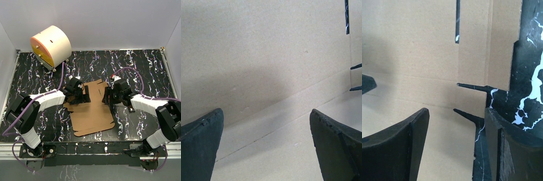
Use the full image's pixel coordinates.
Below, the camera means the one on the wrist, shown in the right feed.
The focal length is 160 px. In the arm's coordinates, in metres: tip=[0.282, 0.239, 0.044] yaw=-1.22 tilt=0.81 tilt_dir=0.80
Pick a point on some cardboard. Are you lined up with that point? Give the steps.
Cardboard: pixel (409, 56)
Going straight down, the gripper lands at: (467, 104)
Gap right in the picture ≈ -0.072 m
Gap up in the picture ≈ 0.052 m
Picture right, in the arm's axes = (cos(yaw), sin(yaw)) = (cos(-1.22), sin(-1.22)) = (0.344, -0.939)
Picture up, in the arm's axes = (-sin(yaw), cos(yaw)) = (0.939, 0.344)
Move = gap right × picture right + gap up × picture up = -0.072 × (0.344, -0.939) + 0.052 × (0.939, 0.344) = (0.024, 0.085) m
New position = tip + move = (0.282, 0.239) + (0.024, 0.085) = (0.306, 0.324) m
Distance to move = √(0.024² + 0.085²) = 0.088 m
Lined up (within 0.02 m)? 0.088 ≥ 0.02, so no
